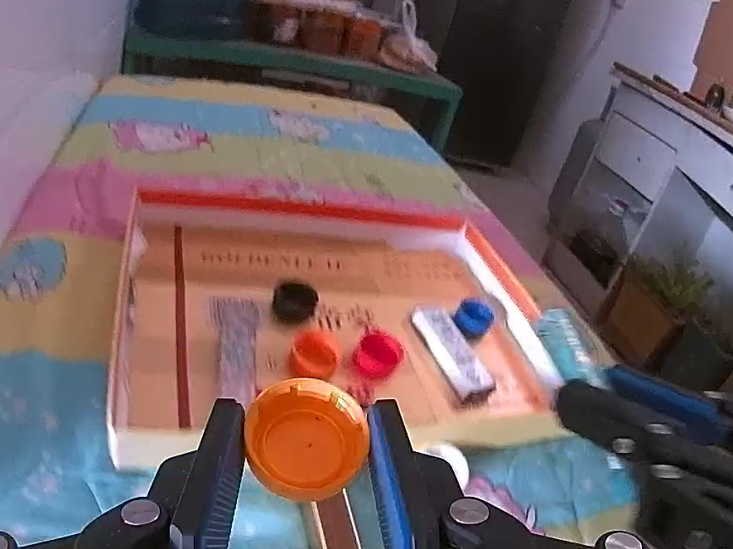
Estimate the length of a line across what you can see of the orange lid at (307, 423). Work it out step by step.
Real span ≈ 3.1 cm
Edges: (307, 377), (307, 503)
Span in pixels = 503 - 377 = 126 px
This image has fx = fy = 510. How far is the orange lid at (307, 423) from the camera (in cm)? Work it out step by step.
Depth = focal length * real span / span in pixels = 510 * 3.1 / 126 = 12.5 cm
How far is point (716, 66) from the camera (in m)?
1.331
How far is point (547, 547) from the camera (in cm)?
6.6
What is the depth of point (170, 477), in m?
0.086
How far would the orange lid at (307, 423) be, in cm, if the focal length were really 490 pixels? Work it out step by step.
Depth = focal length * real span / span in pixels = 490 * 3.1 / 126 = 12.1 cm
